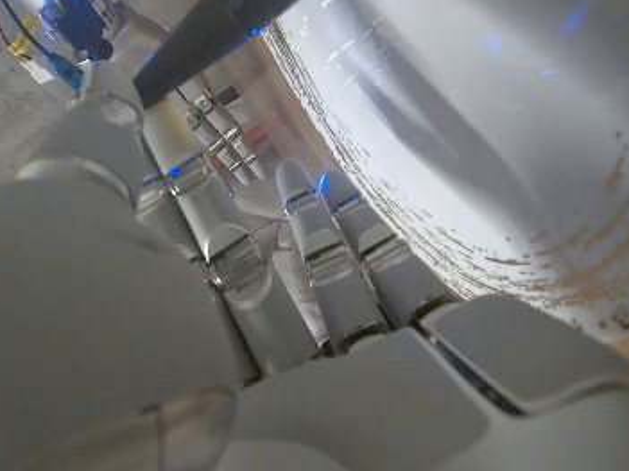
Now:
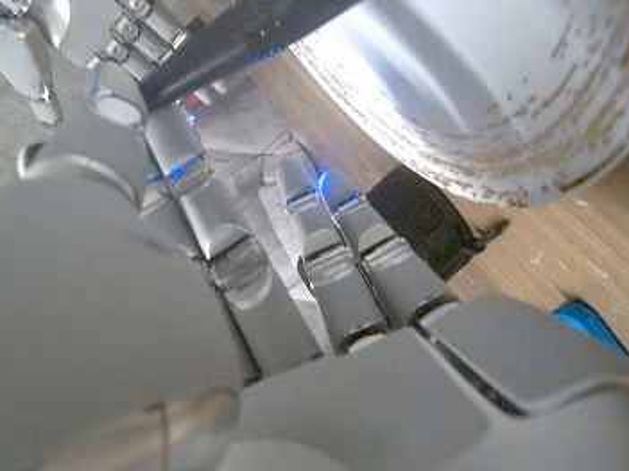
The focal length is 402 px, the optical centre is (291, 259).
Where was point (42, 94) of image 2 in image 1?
hidden
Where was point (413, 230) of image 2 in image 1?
hidden
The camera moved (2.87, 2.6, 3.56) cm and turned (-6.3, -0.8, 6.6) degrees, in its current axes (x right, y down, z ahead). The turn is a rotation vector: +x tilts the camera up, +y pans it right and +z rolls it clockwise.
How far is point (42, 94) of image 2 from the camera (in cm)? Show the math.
Match in image 1: hidden, so can't triangulate
Depth by eye ≈ 33.6 cm
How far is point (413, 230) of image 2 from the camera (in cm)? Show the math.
Match in image 1: hidden, so can't triangulate
Depth by eye ≈ 24.9 cm
